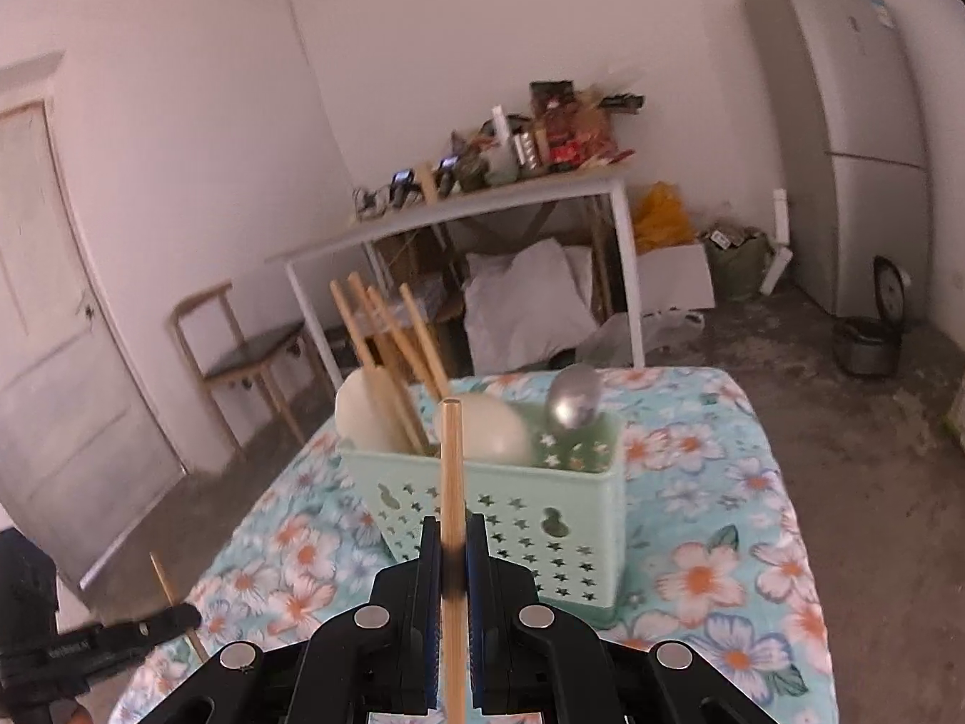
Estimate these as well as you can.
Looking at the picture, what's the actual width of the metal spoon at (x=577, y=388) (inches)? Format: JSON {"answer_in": 1.2}
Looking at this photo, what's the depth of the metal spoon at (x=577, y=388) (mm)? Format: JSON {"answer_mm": 246}
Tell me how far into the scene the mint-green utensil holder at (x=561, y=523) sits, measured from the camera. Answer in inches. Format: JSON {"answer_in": 9.0}
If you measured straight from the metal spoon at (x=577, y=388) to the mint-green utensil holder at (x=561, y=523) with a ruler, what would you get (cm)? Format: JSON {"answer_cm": 7.7}
